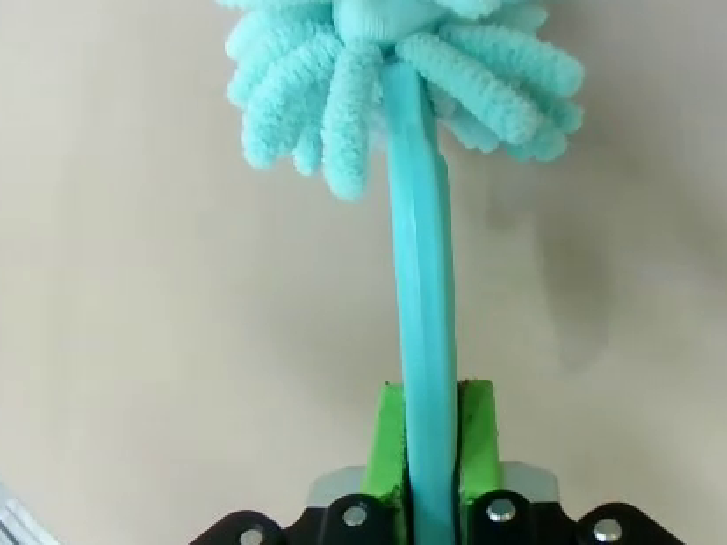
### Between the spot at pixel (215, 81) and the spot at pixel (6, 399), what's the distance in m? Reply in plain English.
The spot at pixel (215, 81) and the spot at pixel (6, 399) are 0.197m apart.

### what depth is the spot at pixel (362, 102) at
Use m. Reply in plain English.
The distance between the lens and the spot at pixel (362, 102) is 0.099m.

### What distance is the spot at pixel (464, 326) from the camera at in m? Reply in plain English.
Seen from the camera, the spot at pixel (464, 326) lies at a depth of 0.213m.

